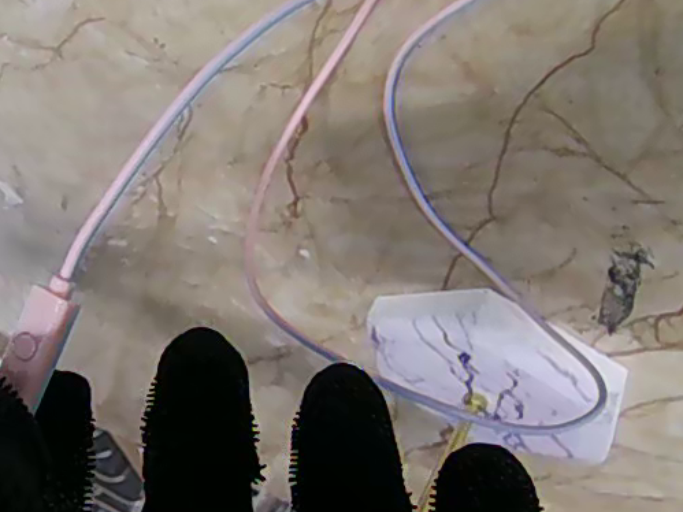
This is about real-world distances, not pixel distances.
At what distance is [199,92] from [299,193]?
50 millimetres

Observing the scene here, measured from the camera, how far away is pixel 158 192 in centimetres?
32.0

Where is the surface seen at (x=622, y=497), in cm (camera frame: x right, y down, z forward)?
(11.6, 10.4, 34.4)

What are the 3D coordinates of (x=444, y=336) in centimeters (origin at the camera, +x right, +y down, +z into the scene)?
(3.4, 2.9, 27.5)

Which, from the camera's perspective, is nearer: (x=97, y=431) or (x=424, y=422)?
(x=424, y=422)

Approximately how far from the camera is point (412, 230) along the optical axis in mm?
260

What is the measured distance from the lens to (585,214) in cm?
22.0

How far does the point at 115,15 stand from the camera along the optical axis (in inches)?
9.46

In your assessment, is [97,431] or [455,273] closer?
[455,273]

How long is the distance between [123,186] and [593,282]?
0.195m

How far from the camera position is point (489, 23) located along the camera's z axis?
186mm

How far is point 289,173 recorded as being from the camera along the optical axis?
0.266 metres

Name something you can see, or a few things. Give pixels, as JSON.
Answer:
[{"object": "earphone cable", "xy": [394, 122]}]

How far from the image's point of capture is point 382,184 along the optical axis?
24.8 centimetres

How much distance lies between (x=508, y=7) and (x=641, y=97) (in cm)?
3.5

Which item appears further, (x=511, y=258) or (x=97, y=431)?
(x=97, y=431)

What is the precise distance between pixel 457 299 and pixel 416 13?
111mm

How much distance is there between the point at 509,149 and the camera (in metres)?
0.213
